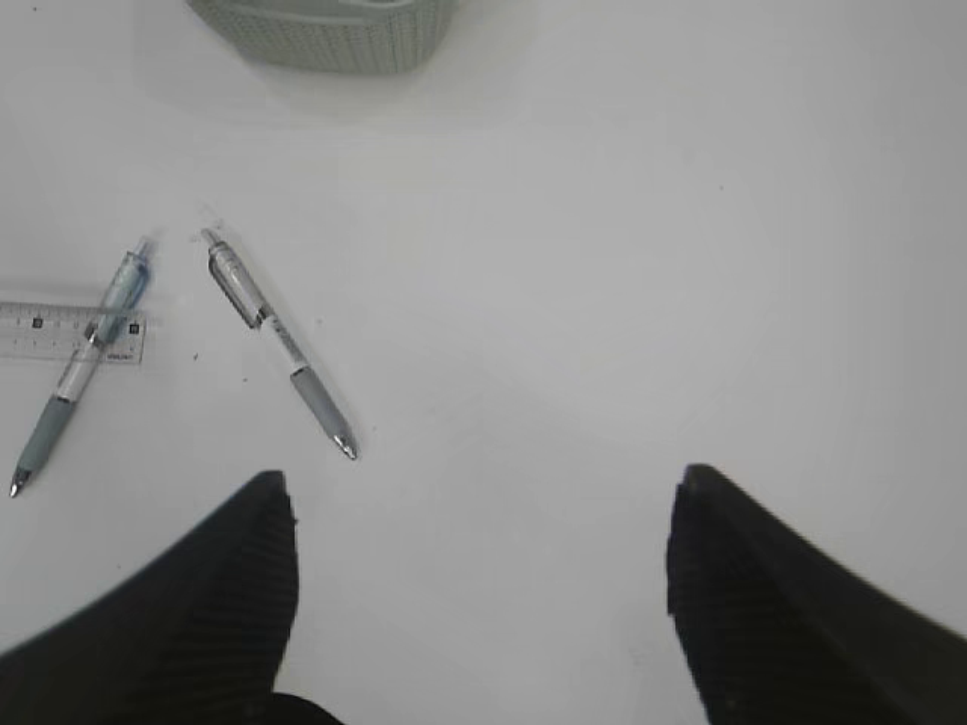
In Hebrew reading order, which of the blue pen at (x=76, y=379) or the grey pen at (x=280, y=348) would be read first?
the grey pen

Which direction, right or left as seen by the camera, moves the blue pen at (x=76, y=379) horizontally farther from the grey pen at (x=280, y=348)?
left

